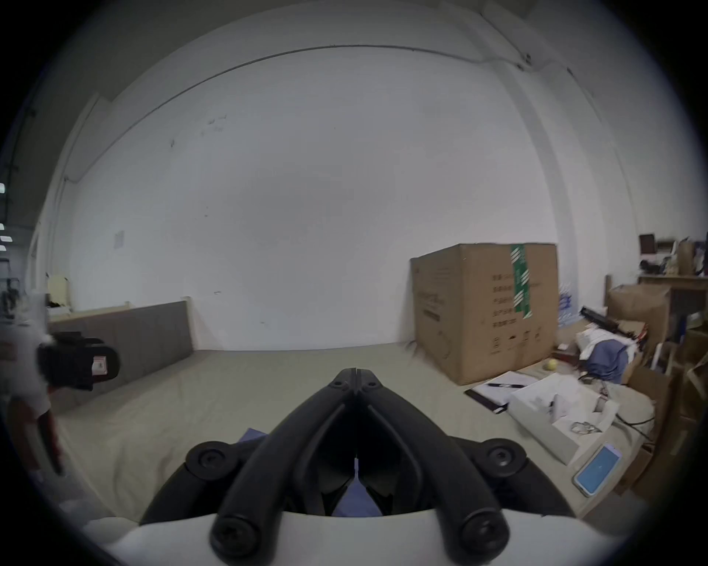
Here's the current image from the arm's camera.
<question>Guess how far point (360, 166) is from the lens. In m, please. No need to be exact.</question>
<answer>about 1.21 meters</answer>
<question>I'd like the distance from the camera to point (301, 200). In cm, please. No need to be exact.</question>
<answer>about 121 centimeters</answer>
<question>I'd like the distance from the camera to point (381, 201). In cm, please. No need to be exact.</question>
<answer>about 121 centimeters</answer>
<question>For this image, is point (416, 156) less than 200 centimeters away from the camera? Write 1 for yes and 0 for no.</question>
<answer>1</answer>
